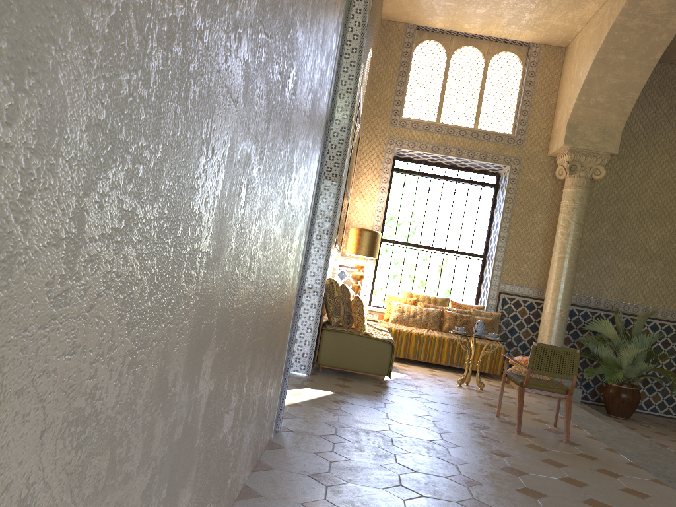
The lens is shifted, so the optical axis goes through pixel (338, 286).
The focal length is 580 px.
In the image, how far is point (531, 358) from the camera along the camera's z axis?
25.4ft

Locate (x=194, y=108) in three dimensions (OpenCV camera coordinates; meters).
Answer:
(-0.43, -0.54, 1.77)

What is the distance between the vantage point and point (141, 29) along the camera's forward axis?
1.32 meters

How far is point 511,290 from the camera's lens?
14.1 m

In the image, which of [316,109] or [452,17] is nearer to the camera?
[316,109]

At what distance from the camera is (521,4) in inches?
488

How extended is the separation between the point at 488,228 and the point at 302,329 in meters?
7.62

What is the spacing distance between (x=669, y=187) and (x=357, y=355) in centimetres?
941

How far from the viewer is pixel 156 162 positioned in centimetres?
154

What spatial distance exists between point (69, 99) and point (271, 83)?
1864mm

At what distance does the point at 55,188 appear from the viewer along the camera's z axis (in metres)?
1.08

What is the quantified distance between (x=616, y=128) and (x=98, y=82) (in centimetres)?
1378

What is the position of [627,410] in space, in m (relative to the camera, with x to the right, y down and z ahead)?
(6.18, 2.65, 12.48)

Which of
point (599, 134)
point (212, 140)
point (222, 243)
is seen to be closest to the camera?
point (212, 140)

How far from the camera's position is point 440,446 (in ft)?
20.6

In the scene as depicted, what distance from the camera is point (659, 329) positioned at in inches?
550

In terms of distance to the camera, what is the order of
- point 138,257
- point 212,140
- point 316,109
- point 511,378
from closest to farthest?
point 138,257, point 212,140, point 316,109, point 511,378

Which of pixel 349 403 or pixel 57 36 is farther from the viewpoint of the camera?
pixel 349 403

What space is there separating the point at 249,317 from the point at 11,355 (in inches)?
88.7

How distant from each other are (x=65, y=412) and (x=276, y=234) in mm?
2553

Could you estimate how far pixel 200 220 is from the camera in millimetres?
2030

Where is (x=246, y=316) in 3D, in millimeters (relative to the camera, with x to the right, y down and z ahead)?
(-500, 166, 3199)
